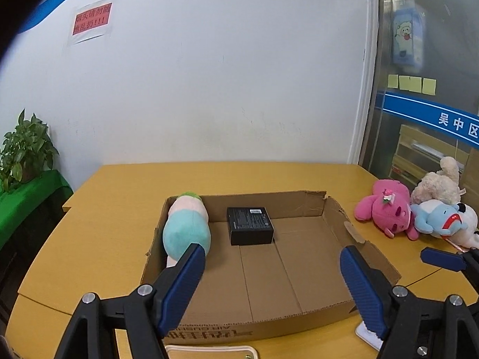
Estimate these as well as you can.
**The black box seen at (250, 227) — how wide is it in reality?**
About 100 millimeters.

**What is the depth value of the black box seen at (250, 227)?**
About 474 millimeters.

**Camera-to-pink plush toy seen at (387, 207) range?**
About 542 millimeters.

**Say which is nearer to the lens: the beige plush seen at (440, 186) or the cardboard tray seen at (285, 287).**
The cardboard tray.

